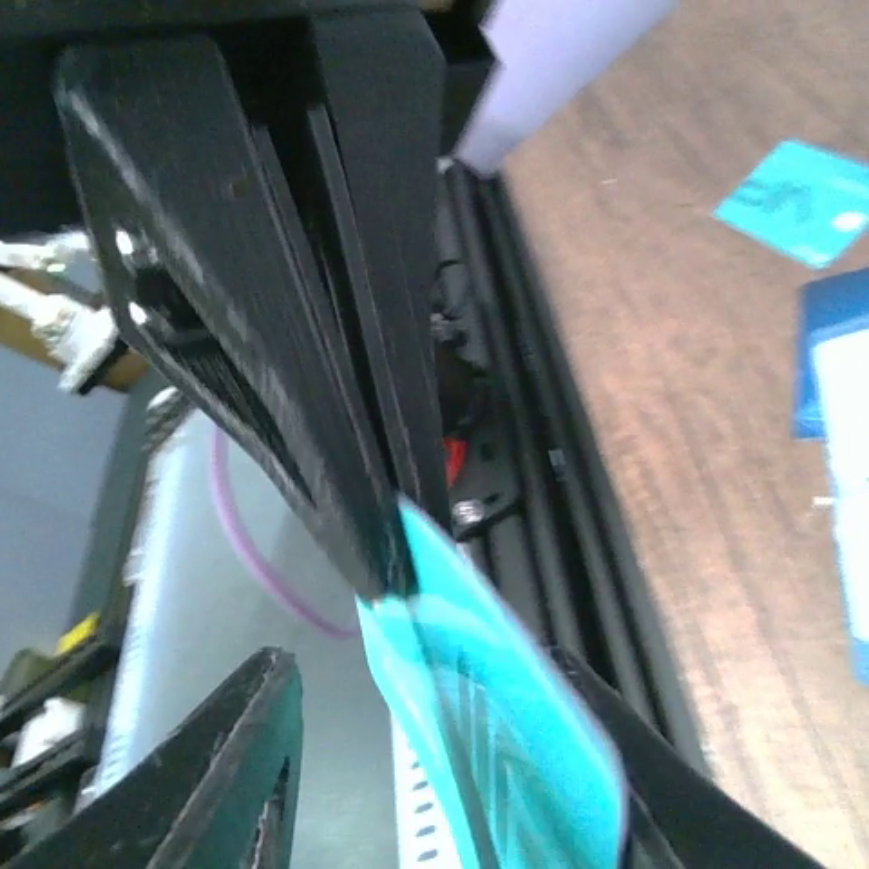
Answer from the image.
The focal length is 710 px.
Input: A graduated filter darkens the photo progressively toward its top edge. Which of the blue card at pixel (x=810, y=200) or the teal credit card at pixel (x=524, y=770) gets darkened more?
Output: the blue card
Input: Which way would a fan aimed from the blue card at pixel (x=810, y=200) at the teal credit card at pixel (x=524, y=770) push the air, left or right as seen by the camera?
Output: left
Input: Which direction, right or left in the image, do you nudge the teal credit card at pixel (x=524, y=770) to move it farther from the blue card at pixel (x=810, y=200)?
Output: left
Input: With fake shallow focus locked on the nearest part of the scene, which of the blue card at pixel (x=810, y=200) or the teal credit card at pixel (x=524, y=770) would look softer?
Output: the blue card
Input: If this image were a map with north pointing up, which of the teal credit card at pixel (x=524, y=770) or the blue card at pixel (x=810, y=200) would lie further north?
Output: the blue card
